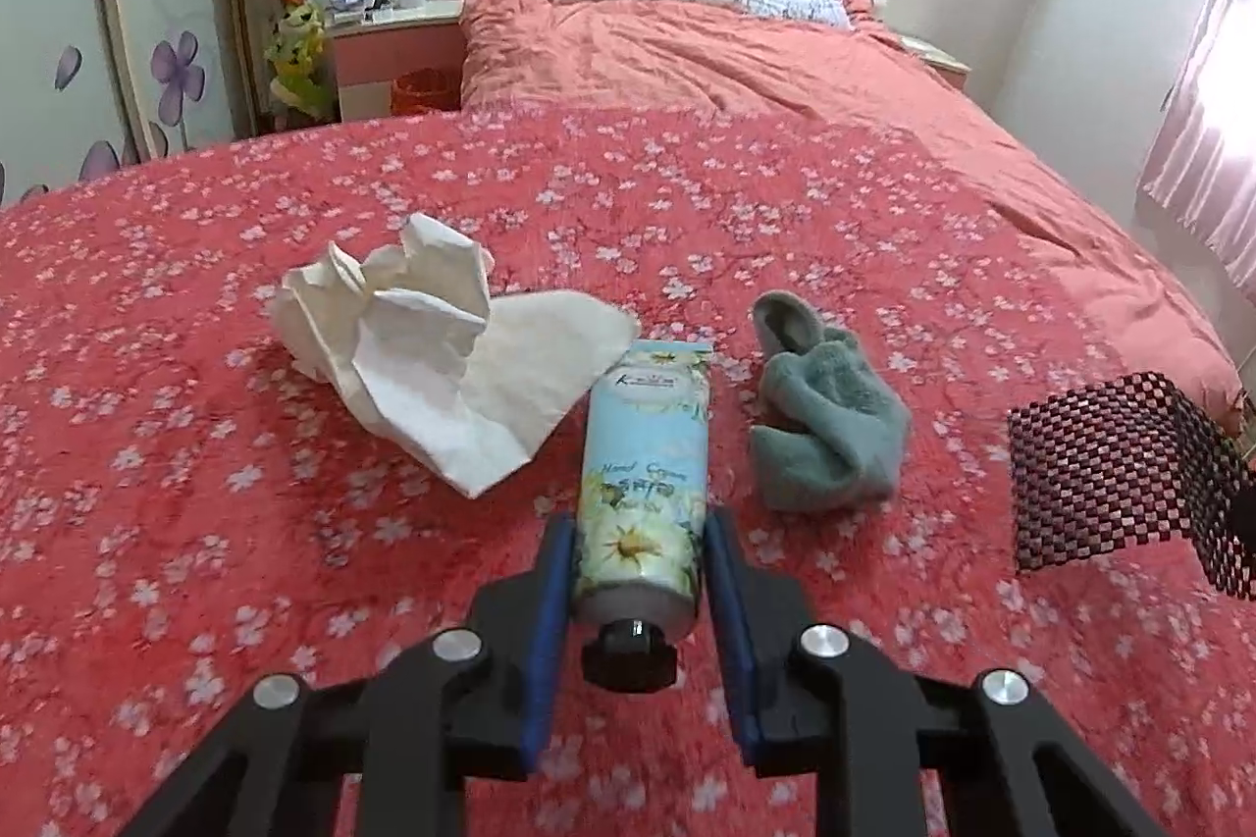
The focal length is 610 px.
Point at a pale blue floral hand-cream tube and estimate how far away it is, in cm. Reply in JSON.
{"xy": [647, 473], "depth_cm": 12.2}
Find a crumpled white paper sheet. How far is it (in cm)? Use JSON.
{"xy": [441, 365], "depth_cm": 13.4}
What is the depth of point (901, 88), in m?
1.422
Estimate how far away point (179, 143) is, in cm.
121.5
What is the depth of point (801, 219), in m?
0.298
